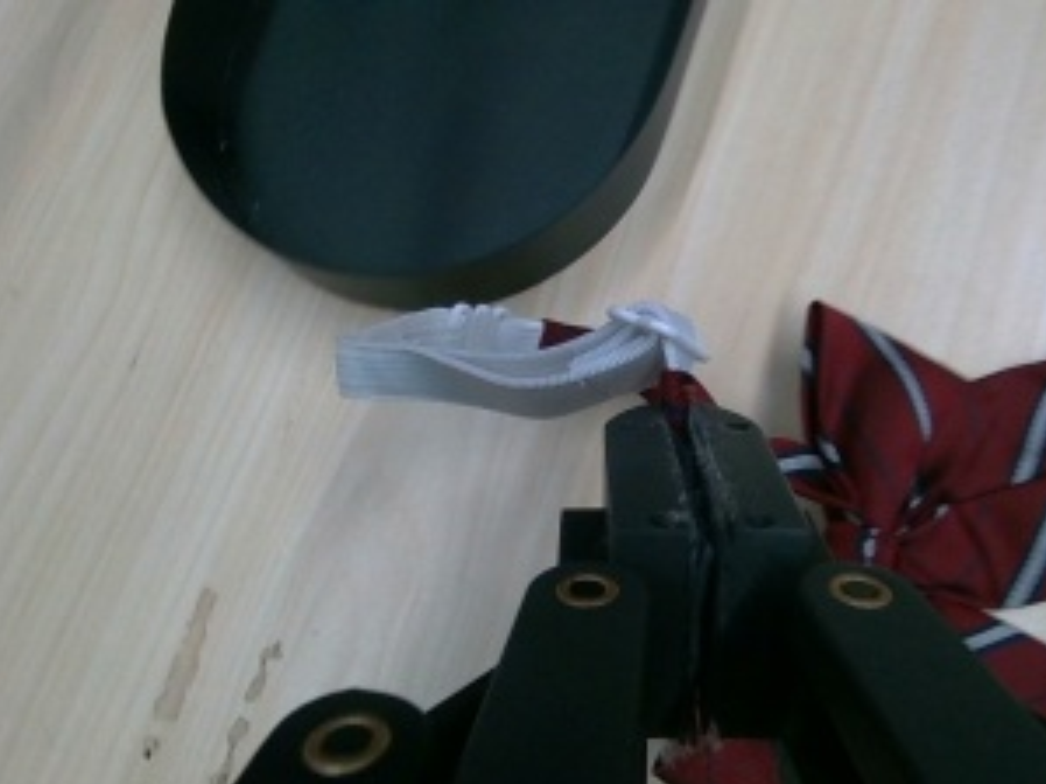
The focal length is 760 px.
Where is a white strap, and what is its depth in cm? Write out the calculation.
Location: (456, 355)
Endpoints: (520, 319), (522, 413)
Apparent size = sqrt((522 - 520)^2 + (413 - 319)^2) = 94 px
Real size: about 2.0 cm
Distance from the camera = focal length * real size / apparent size = 760 * 2.0 / 94 = 16.2 cm
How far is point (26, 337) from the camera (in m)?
0.25
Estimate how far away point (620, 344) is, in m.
0.15
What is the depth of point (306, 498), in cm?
22.7
